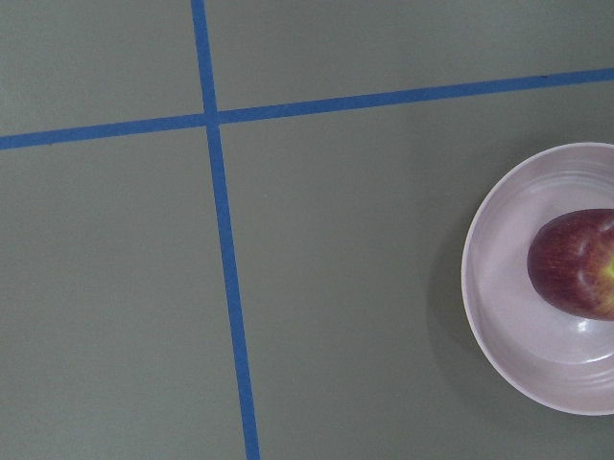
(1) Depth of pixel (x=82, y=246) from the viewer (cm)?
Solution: 33.8cm
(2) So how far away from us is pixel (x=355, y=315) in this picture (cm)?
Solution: 34.5cm
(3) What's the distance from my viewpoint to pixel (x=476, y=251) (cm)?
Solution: 33.9cm
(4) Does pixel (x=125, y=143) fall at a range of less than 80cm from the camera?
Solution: yes
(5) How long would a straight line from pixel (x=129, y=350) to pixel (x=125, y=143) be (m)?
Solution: 0.158m
